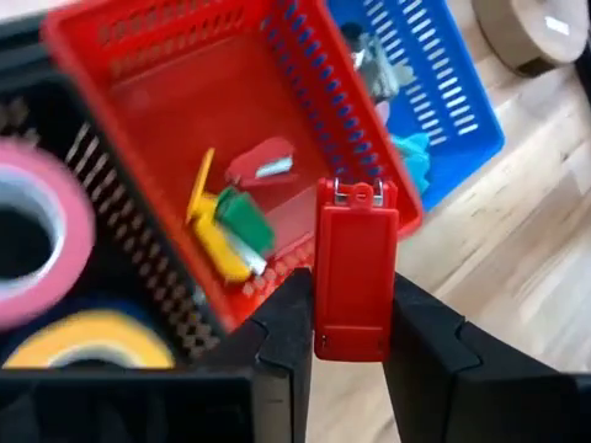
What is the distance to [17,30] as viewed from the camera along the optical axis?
0.561 ft

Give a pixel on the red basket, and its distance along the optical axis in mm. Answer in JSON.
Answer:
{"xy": [144, 74], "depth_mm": 210}

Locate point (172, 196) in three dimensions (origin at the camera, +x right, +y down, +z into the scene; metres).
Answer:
(-0.064, -0.013, 0.212)

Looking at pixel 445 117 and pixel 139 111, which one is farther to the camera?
pixel 445 117

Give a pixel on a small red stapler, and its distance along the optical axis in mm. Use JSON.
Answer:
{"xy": [355, 246], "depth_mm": 85}

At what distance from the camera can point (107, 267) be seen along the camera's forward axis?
194 mm

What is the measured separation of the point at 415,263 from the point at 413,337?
229 mm

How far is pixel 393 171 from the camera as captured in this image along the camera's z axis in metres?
0.201

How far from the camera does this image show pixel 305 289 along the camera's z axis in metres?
0.090

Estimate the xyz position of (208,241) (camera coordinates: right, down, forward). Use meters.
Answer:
(-0.044, 0.010, 0.206)

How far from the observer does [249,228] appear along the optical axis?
20.9cm

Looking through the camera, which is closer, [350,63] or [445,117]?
[350,63]

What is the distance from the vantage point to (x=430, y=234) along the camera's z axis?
30.4 centimetres

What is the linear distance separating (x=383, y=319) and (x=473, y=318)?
0.267 metres

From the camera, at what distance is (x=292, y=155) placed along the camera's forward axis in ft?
0.766

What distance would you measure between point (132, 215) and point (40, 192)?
3.4 cm

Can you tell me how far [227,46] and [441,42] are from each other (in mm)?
141

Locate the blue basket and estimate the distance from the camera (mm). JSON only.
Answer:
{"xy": [452, 99], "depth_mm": 274}

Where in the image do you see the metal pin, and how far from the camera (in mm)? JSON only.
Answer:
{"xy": [340, 196], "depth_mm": 88}

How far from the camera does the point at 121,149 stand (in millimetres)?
156

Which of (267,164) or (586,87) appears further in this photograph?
(586,87)
